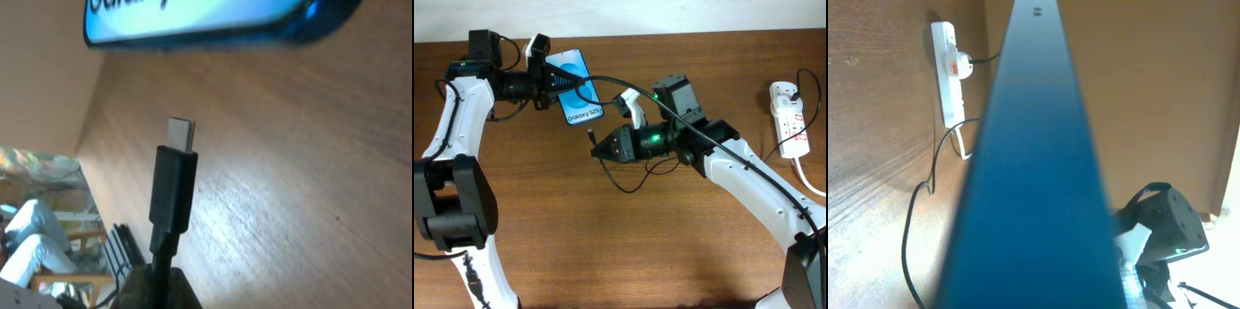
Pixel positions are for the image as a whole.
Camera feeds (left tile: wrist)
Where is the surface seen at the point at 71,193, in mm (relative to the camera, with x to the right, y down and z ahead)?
(-1056, 307, 2613)

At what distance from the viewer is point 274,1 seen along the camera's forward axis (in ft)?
0.151

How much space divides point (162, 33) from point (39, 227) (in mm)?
1826

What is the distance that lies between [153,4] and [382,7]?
280 mm

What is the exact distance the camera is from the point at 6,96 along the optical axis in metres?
0.715

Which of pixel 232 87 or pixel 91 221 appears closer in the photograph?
pixel 232 87

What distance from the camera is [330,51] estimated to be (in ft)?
1.045

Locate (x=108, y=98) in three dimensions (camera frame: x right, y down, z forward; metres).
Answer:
(-0.211, -0.120, 0.724)

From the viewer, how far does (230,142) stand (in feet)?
1.323

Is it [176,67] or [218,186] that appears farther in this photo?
[176,67]

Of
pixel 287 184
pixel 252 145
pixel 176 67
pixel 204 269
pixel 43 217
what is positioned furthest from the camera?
pixel 43 217

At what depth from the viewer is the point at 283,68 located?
1.174ft

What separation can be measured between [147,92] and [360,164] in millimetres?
387

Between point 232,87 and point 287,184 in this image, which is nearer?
point 287,184

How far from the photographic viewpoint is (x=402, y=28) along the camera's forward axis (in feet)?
0.898

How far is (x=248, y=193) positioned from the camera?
37.0 cm

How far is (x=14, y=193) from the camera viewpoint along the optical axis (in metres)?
2.355

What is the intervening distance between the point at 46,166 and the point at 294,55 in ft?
8.538

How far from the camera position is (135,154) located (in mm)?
589

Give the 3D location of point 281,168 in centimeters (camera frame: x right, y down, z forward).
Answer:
(7.1, 1.4, 34.2)

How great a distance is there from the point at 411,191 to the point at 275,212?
0.118 metres

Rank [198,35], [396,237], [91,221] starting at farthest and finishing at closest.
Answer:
[91,221]
[396,237]
[198,35]

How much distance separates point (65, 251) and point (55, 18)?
1.315 meters
